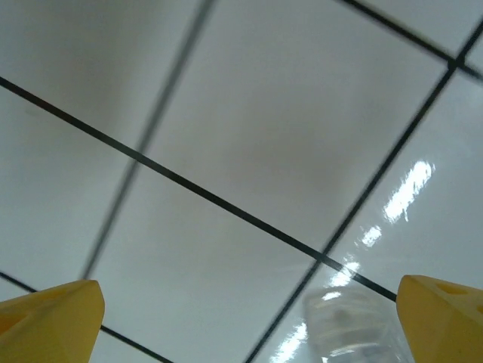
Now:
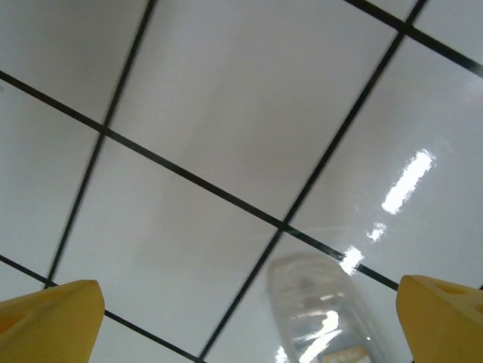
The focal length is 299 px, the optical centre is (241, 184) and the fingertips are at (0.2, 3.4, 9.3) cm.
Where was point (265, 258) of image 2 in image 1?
[301, 289]
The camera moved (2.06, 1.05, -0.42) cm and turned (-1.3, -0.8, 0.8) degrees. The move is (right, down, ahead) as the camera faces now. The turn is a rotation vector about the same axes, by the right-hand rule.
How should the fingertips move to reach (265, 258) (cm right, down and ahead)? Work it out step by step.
In image 1: (301, 289)
Lens distortion: small
With the camera's turn undone = (301, 289) rotated by (1.3, 0.8, -0.8) degrees = (306, 281)
Disparity in x = 306 − 265 = 41 px
Pixels from centre = 306 − 241 = 65 px
Depth = (focal length × move right − pixels from centre × move ahead) / disparity = (299 × 2.06 − 65 × (-0.42)) / 41 = (615.94 − (-27.3)) / 41 = 643.24 / 41 = 15.7 cm
Right of the camera = (x − centre x) × depth / focal length = (265 − 241) × 15.7 / 299 = 1.3 cm
Down from the camera = (y − centre y) × depth / focal length = (258 − 184) × 15.7 / 299 = 3.9 cm
Offset = (right, down, depth) − fingertips = (1.3, 3.9, 15.7) − (0.2, 3.4, 9.3) = (1.1, 0.5, 6.4) cm
Would the fingertips close on that exact spot? no
